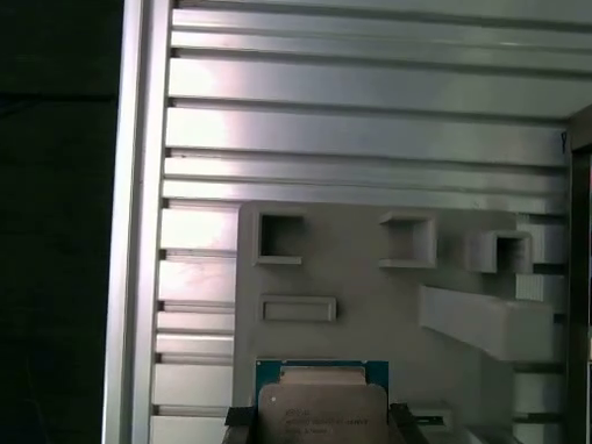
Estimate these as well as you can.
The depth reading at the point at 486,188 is 37.2 centimetres.
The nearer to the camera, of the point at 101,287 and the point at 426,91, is the point at 426,91.
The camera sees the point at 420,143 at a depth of 37.2 centimetres.
